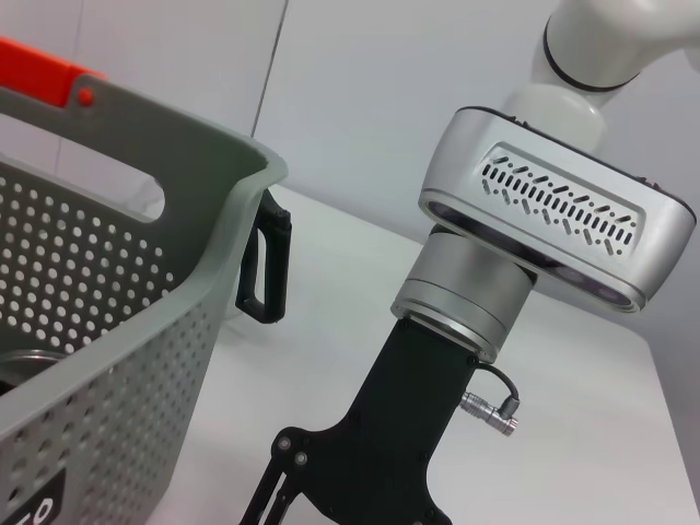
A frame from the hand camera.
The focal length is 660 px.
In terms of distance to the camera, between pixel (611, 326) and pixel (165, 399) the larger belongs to pixel (611, 326).
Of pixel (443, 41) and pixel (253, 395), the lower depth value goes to pixel (253, 395).
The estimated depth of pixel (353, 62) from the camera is 87.5 centimeters.
